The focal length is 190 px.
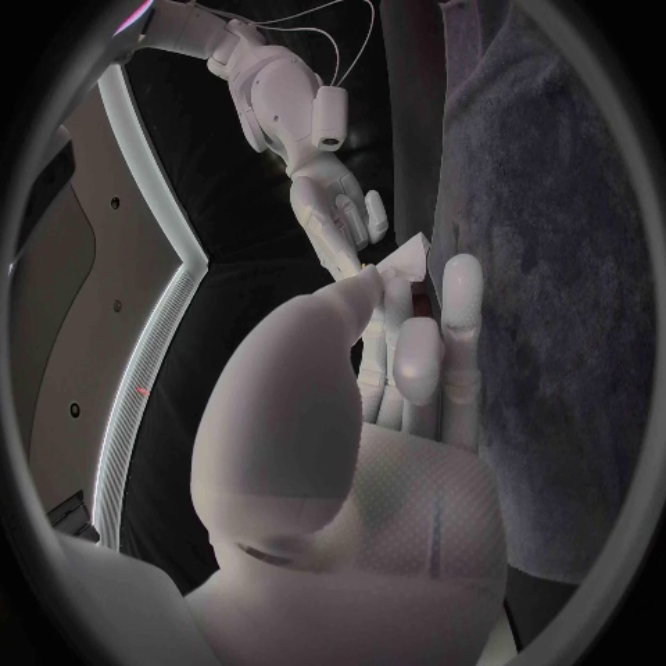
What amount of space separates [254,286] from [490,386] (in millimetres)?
1203

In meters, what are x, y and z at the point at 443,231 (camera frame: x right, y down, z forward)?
(0.140, -0.108, 0.207)

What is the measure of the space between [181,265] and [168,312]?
30.4 cm

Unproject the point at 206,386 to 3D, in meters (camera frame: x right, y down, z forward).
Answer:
(-0.705, 0.228, 0.874)

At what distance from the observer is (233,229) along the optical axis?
1.170 m

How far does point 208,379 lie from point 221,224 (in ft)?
2.934

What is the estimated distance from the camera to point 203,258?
1.296 metres

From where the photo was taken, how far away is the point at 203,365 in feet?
3.064

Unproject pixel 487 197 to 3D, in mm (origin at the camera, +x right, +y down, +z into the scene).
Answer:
(123, -89, 106)

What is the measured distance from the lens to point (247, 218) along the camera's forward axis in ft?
3.657

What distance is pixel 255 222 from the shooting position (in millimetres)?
1133

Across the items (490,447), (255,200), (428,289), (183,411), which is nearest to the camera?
(490,447)

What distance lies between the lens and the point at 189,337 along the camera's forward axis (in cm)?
104.7

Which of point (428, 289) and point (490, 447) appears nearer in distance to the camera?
point (490, 447)

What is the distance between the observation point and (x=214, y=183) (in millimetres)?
936

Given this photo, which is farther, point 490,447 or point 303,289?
point 303,289

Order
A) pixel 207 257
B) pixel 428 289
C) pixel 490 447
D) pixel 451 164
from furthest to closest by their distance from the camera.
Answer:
pixel 207 257 → pixel 428 289 → pixel 451 164 → pixel 490 447

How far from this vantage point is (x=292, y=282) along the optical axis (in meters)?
1.058

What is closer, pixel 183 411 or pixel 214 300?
pixel 183 411

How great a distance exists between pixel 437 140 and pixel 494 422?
26.4 centimetres

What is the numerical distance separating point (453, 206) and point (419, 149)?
0.519ft

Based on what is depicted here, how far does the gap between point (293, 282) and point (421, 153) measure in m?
0.902

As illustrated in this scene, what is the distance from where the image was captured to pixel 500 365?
112 millimetres
